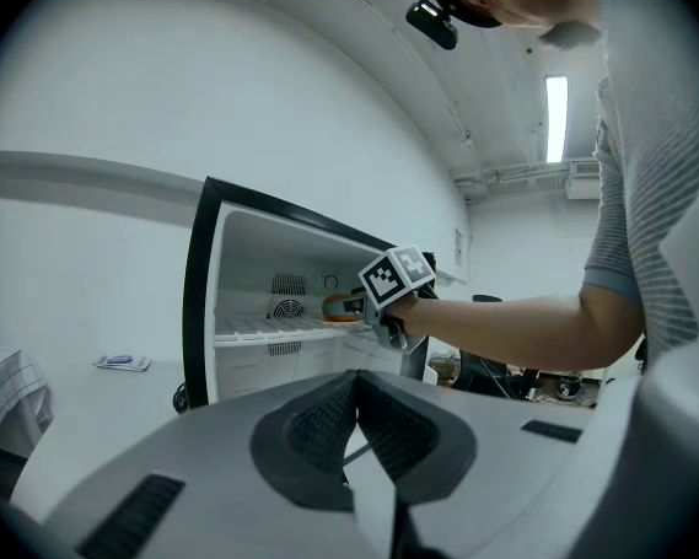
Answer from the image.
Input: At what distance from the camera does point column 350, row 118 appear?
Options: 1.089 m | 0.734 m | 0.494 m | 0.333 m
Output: 1.089 m
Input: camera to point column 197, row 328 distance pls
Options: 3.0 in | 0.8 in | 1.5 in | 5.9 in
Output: 5.9 in
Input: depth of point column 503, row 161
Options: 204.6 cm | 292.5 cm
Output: 204.6 cm
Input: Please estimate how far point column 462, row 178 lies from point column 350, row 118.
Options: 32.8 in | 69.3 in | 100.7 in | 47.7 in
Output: 100.7 in
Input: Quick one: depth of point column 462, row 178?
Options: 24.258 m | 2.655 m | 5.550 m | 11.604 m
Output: 2.655 m
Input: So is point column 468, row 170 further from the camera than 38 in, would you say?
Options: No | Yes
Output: Yes
